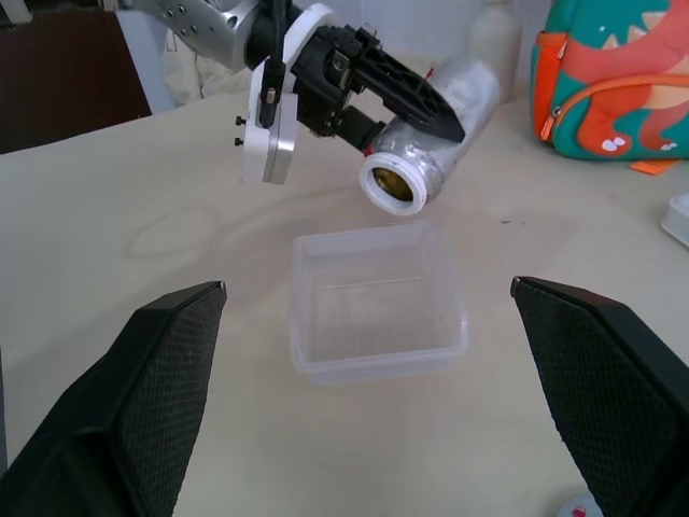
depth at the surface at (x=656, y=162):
0.431 metres
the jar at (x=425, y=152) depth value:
0.258 metres
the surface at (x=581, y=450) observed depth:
0.074 metres
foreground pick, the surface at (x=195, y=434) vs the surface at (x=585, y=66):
The surface at (x=195, y=434)
